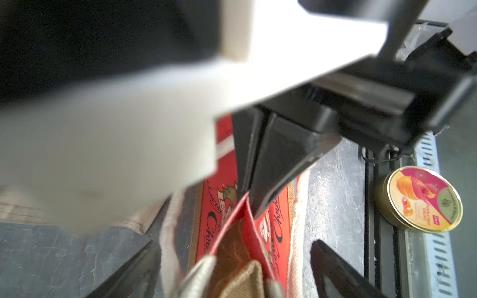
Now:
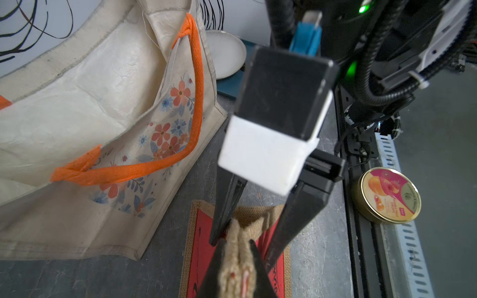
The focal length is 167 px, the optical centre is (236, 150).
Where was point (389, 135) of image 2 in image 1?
[430, 131]
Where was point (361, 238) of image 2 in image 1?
[379, 243]
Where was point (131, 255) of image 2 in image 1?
[136, 228]
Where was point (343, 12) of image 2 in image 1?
moved
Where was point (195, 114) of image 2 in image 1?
hidden
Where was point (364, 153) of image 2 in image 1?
[396, 149]
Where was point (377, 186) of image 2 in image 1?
[408, 188]
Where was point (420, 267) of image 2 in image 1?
[449, 284]
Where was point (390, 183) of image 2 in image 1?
[425, 186]
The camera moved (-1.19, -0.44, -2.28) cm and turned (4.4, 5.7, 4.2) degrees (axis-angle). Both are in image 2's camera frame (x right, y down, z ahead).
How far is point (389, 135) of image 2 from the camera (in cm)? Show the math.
Same point in image 1: (430, 131)
Lens distortion: small
With the camera's turn undone = (430, 131) rotated by (-4.4, -5.7, -4.2) degrees = (392, 133)
Parallax in x = 392 - 389 = 3 px, too small to triangulate
Depth by eye ≈ 41.6 cm
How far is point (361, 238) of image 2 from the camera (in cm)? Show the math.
Same point in image 1: (379, 243)
Lens distortion: small, but non-square pixels can throw off triangulation
Depth by eye ≈ 31.9 cm
